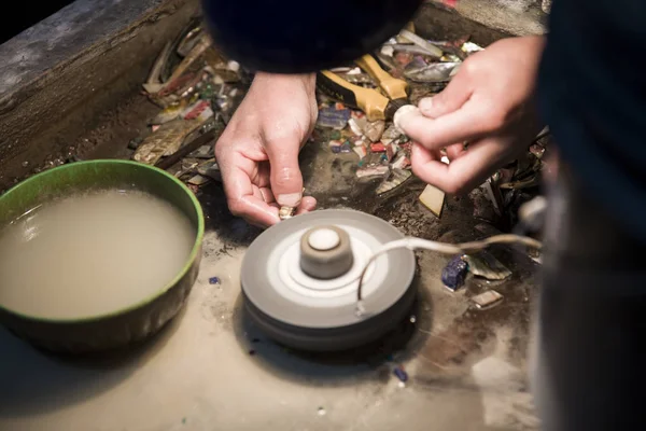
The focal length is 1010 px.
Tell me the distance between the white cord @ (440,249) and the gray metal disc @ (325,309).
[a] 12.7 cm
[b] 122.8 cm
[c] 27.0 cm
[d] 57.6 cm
[a] 12.7 cm
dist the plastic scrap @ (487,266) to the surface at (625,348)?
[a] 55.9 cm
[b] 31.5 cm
[b] 31.5 cm
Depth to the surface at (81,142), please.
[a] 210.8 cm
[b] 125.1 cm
[b] 125.1 cm
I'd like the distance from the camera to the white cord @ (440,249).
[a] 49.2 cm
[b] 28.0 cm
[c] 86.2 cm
[c] 86.2 cm
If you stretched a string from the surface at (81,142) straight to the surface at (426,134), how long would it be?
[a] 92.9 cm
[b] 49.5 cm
[b] 49.5 cm
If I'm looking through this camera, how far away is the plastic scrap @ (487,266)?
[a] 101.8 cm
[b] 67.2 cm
[a] 101.8 cm
